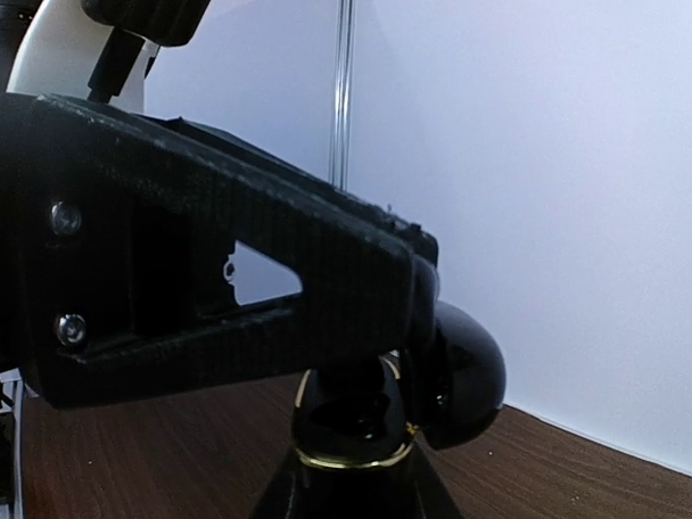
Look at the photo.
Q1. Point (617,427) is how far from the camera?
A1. 47.1 centimeters

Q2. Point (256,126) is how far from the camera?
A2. 74.7 centimeters

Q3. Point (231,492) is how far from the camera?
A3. 38.6 centimeters

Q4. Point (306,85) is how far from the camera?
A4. 80.1 centimeters

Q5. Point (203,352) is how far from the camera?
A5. 5.8 centimeters

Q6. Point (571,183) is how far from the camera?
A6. 51.6 centimeters

